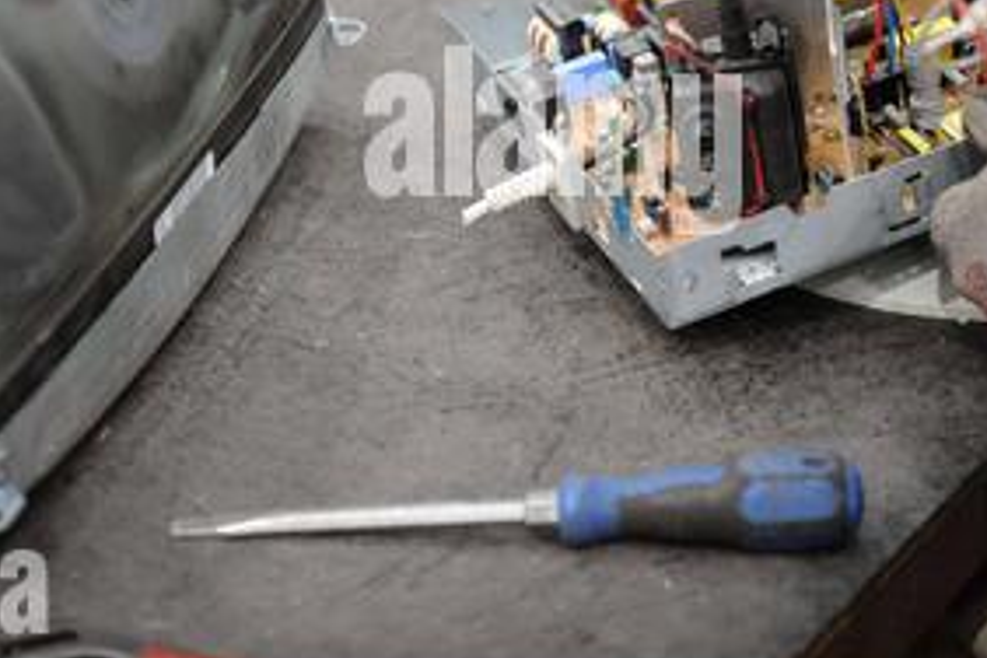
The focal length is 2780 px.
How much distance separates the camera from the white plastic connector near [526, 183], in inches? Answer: 45.5 inches.
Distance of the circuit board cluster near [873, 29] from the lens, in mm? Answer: 1176 millimeters.
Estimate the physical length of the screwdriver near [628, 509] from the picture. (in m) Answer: 0.255 meters.
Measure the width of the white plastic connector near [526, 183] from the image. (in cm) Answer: 1.2 centimeters.
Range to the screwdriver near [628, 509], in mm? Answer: 1039 millimeters.
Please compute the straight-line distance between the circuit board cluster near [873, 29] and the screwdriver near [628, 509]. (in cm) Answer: 25.5 centimeters.
